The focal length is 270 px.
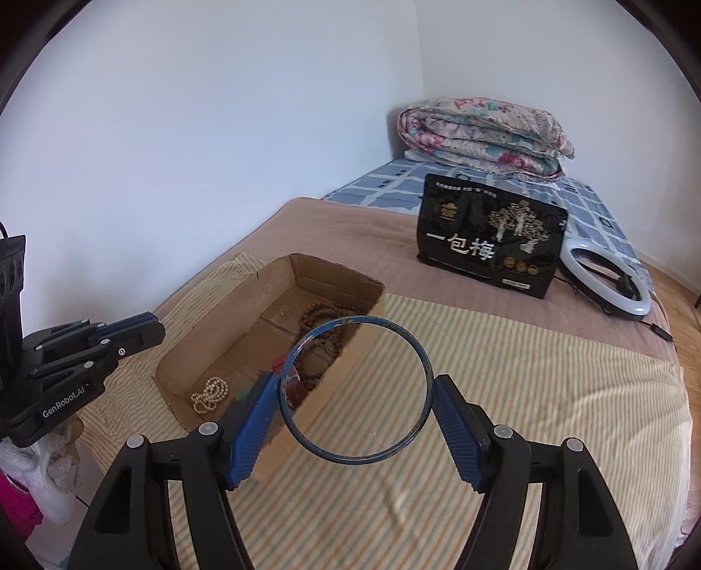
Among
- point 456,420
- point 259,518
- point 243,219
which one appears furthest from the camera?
point 243,219

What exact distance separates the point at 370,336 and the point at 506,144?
3.294ft

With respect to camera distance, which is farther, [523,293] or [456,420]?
[523,293]

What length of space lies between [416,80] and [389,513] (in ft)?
5.398

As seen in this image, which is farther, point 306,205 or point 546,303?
point 306,205

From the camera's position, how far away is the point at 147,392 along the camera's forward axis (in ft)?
0.954

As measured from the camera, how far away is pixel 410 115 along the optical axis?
0.882m

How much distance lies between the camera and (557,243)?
30.3 cm

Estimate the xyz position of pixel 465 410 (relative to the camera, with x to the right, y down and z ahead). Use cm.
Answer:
(4.1, 3.8, 8.5)

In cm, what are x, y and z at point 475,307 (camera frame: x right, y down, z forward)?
(17.6, 0.4, 35.9)

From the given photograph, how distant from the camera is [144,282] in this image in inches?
15.81

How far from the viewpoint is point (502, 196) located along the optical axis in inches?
12.83

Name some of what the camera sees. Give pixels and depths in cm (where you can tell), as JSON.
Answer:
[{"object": "black snack bag", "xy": [486, 237], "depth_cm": 36.6}, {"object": "thin blue ring bangle", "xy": [420, 350]}, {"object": "brown bead necklace", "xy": [323, 320]}, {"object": "white pearl strand", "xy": [210, 394]}, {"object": "open cardboard box", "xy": [218, 333], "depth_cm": 31.8}, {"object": "white ring light", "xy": [609, 280]}]

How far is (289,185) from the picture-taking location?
65.5cm

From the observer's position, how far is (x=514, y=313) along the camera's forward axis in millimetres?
341

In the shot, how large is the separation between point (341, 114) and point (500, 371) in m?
0.840

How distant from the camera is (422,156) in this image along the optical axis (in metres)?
1.000

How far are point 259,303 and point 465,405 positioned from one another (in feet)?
1.084
